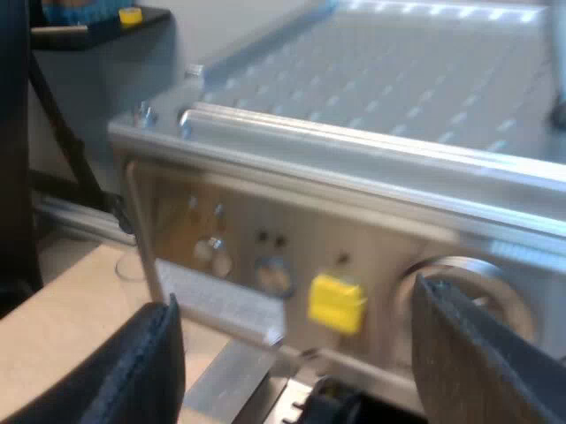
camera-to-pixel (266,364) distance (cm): 45.9
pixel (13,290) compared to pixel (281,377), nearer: pixel (281,377)
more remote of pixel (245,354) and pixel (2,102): pixel (2,102)
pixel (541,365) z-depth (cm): 8.1
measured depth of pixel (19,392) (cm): 49.6
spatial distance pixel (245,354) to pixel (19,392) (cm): 21.4
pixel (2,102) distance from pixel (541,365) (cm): 59.7
